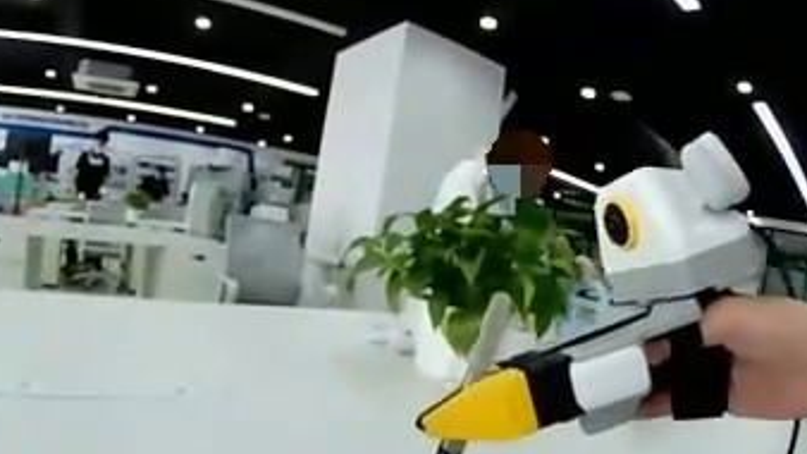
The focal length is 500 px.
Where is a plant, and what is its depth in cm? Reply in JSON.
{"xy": [457, 254], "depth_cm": 75.5}
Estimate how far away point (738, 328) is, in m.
0.18
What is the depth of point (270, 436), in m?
0.52
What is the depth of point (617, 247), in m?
0.23
